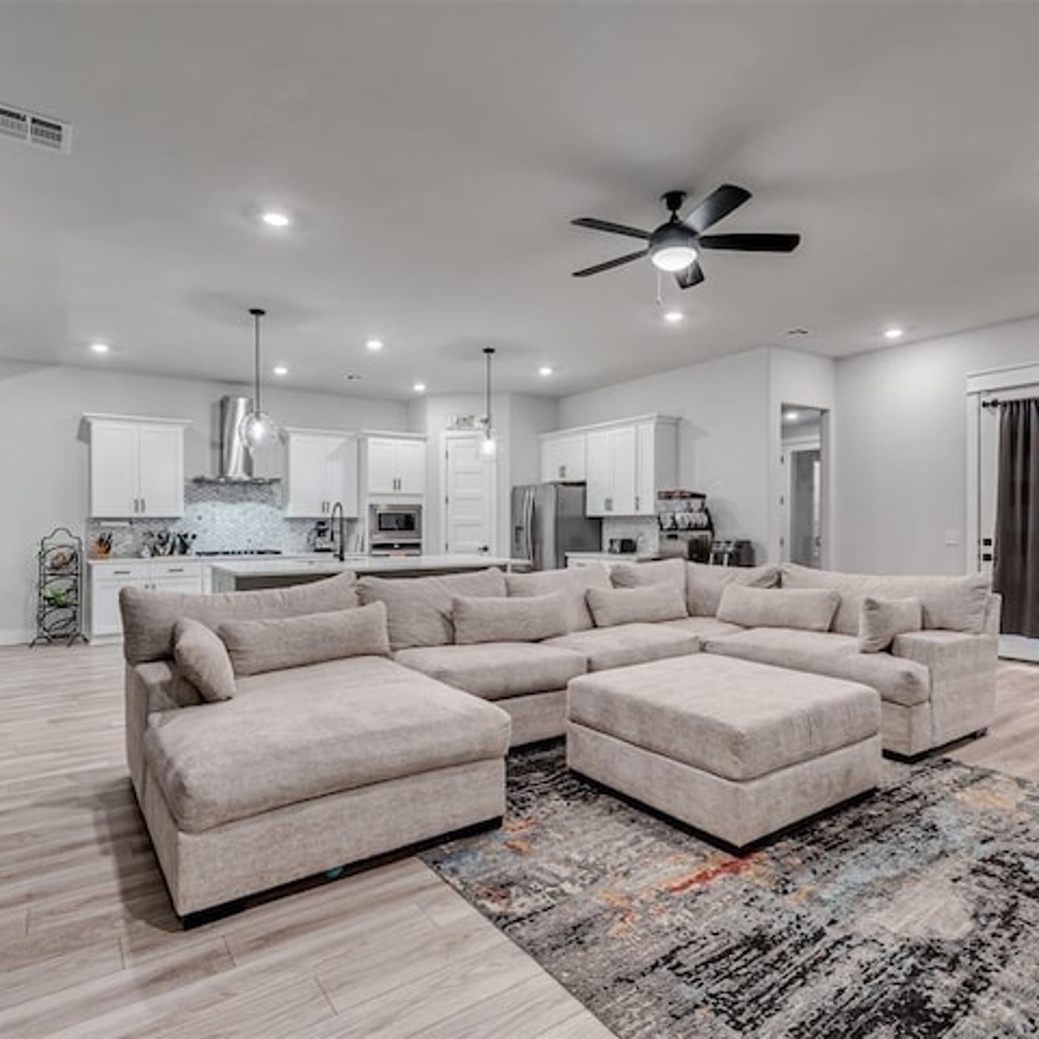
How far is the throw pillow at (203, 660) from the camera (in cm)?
266.4
